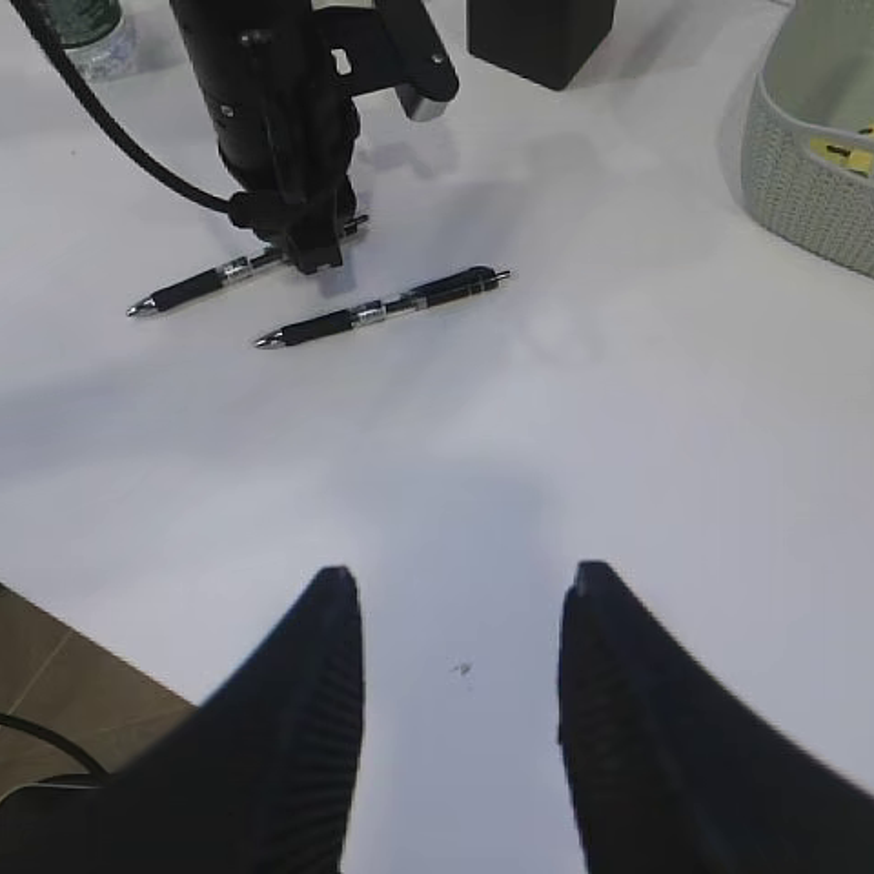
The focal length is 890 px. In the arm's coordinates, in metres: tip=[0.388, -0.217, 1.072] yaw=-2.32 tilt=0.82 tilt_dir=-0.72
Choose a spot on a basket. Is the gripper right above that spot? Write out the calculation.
Basket: at (834, 182)
Spot straight below the gripper: (471, 719)
Offset right in the picture ≈ 0.188 m
Offset up in the picture ≈ 0.249 m
Picture right, in the arm's axes = (cos(yaw), sin(yaw)) = (cos(-2.32), sin(-2.32)) = (-0.681, -0.732)
Picture up, in the arm's axes = (-sin(yaw), cos(yaw)) = (0.732, -0.681)
Move = offset right · picture right + offset up · picture up = 0.188 · (-0.681, -0.732) + 0.249 · (0.732, -0.681) = (0.054, -0.307) m
Goal = tip + move = (0.388, -0.217) + (0.054, -0.307) = (0.442, -0.524) m
Distance to move = √(0.054² + (-0.307)²) = 0.312 m
Lined up (within 0.02 m)? 0.312 ≥ 0.02, so no
